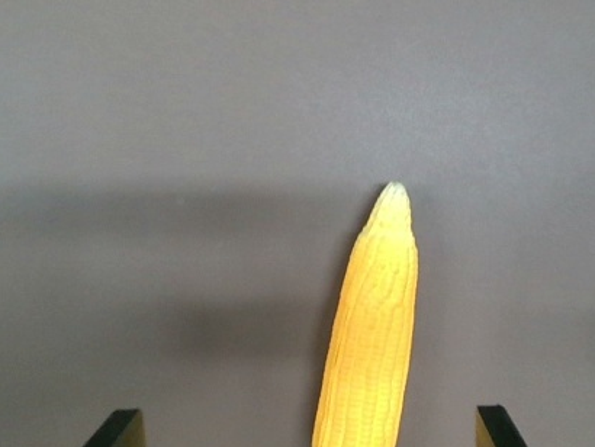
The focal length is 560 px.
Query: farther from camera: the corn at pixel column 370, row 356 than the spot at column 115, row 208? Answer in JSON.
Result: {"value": false}
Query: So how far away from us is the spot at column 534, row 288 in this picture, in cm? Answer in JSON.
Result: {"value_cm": 33.1}
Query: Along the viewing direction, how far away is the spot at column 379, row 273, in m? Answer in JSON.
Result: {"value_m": 0.295}
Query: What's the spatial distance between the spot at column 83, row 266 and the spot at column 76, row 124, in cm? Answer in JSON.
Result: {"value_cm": 8.4}
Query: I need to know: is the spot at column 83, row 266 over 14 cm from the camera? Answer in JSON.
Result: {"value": true}
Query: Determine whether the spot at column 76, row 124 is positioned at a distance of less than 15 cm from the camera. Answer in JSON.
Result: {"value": false}
